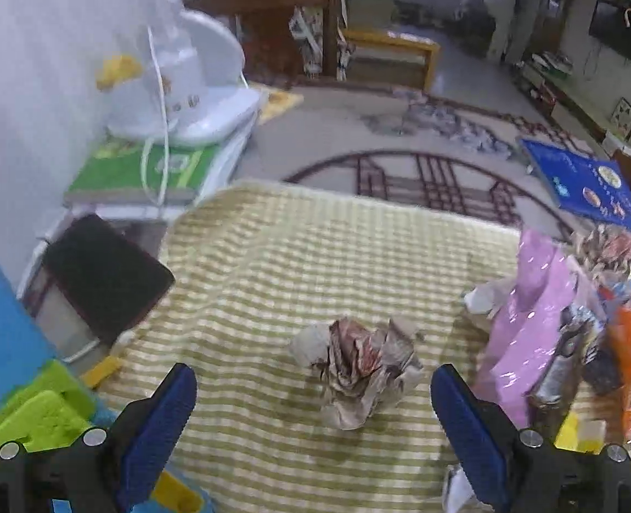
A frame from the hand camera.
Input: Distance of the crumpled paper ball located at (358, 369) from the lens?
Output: Approximately 0.177 meters.
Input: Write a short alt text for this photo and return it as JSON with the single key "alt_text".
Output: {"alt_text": "An open two-fingered gripper over a checkered cloth with a crumpled piece of paper, with colorful wrappers to the right and a room in the background."}
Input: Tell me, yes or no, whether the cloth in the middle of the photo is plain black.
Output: No, it's checkered and light-colored.
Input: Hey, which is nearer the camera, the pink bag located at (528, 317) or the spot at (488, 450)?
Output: The spot at (488, 450).
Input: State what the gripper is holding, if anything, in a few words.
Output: Nothing; it's open and empty.
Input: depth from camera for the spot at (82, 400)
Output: Approximately 0.106 meters.
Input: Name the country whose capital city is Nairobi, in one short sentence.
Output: Nairobi is the capital of Kenya.
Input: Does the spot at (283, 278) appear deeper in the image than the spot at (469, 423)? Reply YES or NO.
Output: YES.
